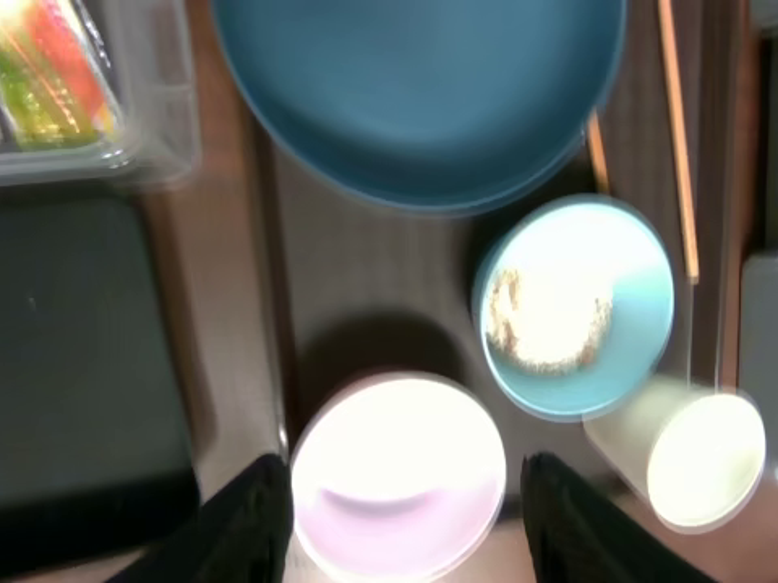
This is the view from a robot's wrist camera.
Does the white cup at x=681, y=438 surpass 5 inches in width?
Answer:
No.
